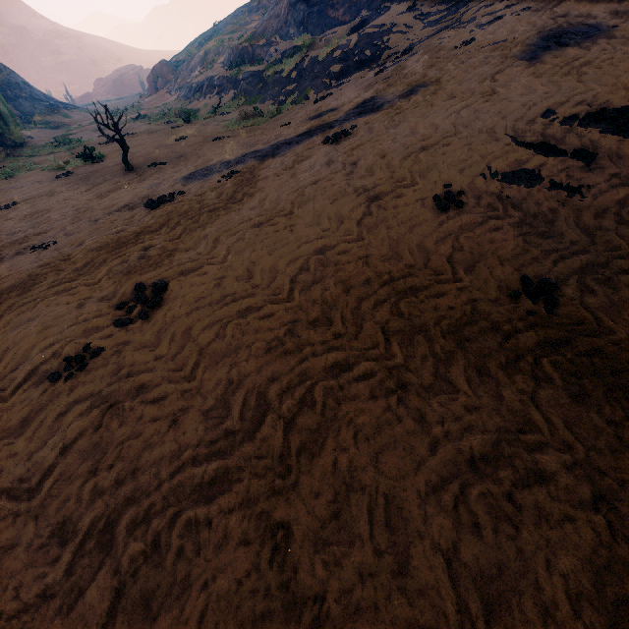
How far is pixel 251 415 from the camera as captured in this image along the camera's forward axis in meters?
2.75

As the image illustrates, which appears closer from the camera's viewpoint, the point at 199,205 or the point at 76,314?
the point at 76,314

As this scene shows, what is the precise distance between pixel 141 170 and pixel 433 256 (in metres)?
10.3

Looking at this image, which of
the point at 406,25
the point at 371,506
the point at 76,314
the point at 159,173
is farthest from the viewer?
the point at 406,25

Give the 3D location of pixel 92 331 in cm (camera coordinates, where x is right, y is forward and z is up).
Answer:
(-277, 393, -22)

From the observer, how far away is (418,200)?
15.3 ft

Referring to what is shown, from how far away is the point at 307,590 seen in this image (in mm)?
1796

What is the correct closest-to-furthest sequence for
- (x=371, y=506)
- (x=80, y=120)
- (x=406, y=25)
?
(x=371, y=506), (x=406, y=25), (x=80, y=120)

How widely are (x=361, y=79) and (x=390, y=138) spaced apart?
7686 millimetres

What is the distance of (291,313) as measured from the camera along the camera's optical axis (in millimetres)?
3643

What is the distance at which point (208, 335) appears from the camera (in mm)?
3561

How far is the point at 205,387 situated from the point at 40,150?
70.9ft

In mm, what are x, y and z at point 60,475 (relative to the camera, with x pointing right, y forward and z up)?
(-2078, 2572, -1314)

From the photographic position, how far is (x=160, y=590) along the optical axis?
191 centimetres

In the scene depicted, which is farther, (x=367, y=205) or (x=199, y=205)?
(x=199, y=205)

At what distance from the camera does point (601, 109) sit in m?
4.72

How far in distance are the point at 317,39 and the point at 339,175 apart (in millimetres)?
17667

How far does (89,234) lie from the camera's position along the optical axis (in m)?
6.41

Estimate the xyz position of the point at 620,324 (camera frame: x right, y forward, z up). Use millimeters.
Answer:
(2848, 2926, -96)

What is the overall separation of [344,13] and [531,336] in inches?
1027

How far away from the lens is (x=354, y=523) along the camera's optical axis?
2.03 meters

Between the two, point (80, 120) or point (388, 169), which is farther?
point (80, 120)

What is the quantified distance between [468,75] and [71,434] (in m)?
9.10
